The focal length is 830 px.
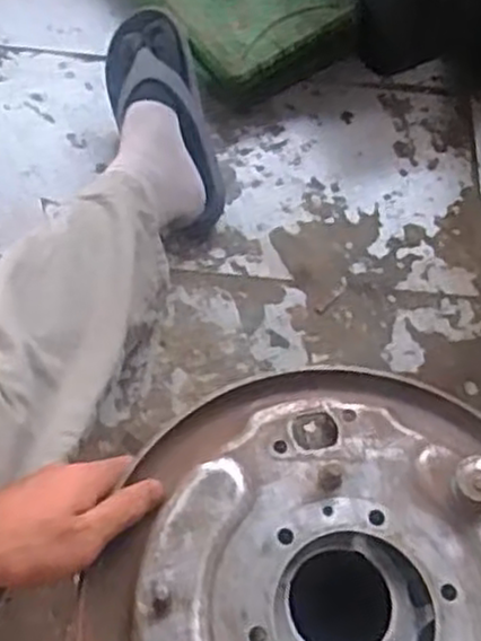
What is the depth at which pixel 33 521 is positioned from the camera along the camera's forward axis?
0.46m

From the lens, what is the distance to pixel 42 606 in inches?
28.77

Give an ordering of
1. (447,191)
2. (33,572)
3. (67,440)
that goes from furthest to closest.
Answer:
(447,191)
(67,440)
(33,572)

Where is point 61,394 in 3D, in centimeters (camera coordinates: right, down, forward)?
(-13.3, 5.4, 61.9)

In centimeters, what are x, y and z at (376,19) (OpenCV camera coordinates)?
(16.3, -36.0, 96.9)

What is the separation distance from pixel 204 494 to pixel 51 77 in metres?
0.68

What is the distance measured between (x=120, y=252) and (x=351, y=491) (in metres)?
0.32

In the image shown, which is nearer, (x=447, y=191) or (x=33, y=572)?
(x=33, y=572)

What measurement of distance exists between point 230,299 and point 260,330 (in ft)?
0.15

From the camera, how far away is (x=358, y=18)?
3.150ft

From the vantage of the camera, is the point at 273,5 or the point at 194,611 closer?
the point at 194,611

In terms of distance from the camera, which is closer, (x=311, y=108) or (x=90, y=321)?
(x=90, y=321)

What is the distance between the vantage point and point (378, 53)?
1.01m

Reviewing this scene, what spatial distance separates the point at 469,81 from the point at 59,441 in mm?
714

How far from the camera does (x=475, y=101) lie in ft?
3.33

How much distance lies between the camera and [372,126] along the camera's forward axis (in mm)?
996

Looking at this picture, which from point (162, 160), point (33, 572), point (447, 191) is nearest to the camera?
point (33, 572)

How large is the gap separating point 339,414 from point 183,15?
0.62 m

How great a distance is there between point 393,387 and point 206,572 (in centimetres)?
17.7

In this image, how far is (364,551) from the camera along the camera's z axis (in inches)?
20.08

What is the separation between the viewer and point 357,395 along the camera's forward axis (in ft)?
1.80

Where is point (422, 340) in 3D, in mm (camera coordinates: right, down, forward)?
(190, 20, 863)

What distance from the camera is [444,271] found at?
0.90 m
